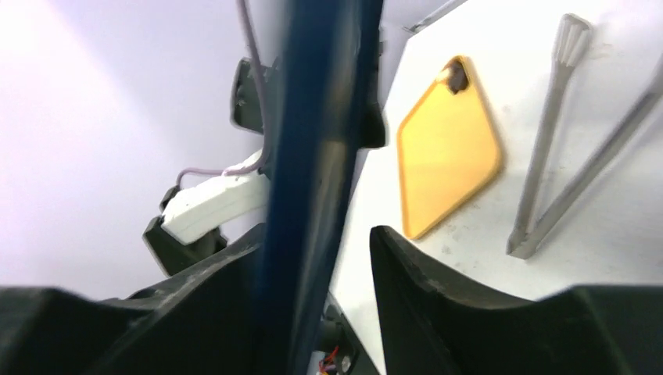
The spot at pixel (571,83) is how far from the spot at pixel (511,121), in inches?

I'd say 3.3 in.

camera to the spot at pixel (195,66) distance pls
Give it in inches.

Its depth is about 33.7 in.

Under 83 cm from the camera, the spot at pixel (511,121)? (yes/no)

Yes

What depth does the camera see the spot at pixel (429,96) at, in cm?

It's about 69.8 cm away.

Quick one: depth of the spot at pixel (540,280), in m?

Looks like 0.336 m.

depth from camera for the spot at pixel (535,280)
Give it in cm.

Depth: 34.0 cm.

